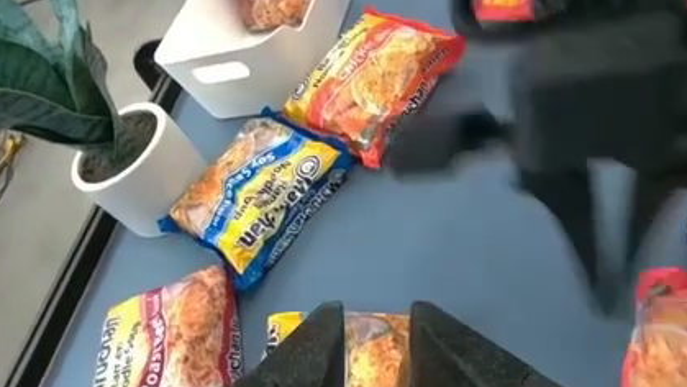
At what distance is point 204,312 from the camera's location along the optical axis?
0.352m

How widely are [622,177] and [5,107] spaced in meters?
0.381

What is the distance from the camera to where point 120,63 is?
271.5cm

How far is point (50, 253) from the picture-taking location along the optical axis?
6.397 ft

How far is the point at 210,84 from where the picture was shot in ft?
1.608

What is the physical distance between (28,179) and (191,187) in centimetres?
230.3

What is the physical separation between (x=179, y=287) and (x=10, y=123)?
0.157m

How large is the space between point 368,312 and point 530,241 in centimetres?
11.0

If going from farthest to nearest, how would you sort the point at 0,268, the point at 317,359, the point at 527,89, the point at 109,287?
the point at 0,268 > the point at 109,287 > the point at 527,89 > the point at 317,359

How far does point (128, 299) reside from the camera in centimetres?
43.1

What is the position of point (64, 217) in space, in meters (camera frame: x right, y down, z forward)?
(-1.102, 0.094, 2.056)

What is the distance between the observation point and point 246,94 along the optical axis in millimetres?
489

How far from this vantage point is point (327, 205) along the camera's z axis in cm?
41.0

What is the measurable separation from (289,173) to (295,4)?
0.742ft

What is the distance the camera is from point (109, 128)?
0.407m

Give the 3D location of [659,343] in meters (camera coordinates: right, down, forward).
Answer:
(0.139, 0.066, 0.231)

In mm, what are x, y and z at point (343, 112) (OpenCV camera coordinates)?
(-1, -61, 412)

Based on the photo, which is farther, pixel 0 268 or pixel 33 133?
pixel 0 268

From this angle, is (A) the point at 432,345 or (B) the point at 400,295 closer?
(A) the point at 432,345

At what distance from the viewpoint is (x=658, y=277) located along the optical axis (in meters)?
0.253

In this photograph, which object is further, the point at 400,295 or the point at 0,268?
the point at 0,268

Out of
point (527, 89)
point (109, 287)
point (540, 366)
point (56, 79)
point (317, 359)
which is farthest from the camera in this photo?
point (109, 287)

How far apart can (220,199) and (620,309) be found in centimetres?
28.5
